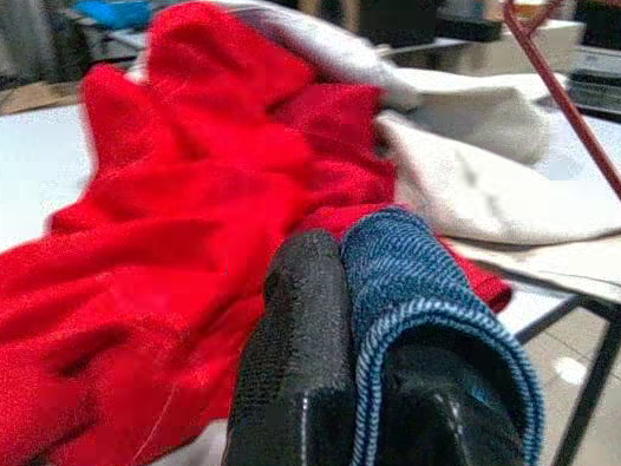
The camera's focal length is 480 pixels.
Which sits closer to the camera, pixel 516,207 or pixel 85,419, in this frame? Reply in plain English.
Looks like pixel 85,419.

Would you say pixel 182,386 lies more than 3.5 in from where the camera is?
yes

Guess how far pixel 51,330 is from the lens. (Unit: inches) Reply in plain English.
8.2 in.

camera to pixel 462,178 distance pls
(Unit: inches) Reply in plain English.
Roughly 14.5 in from the viewpoint.

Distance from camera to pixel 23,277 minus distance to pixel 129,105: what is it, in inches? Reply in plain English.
Something like -3.4 in.

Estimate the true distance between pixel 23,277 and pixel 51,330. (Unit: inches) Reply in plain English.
approx 2.4 in

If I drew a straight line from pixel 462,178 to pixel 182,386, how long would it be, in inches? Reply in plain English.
The distance is about 10.3 in.

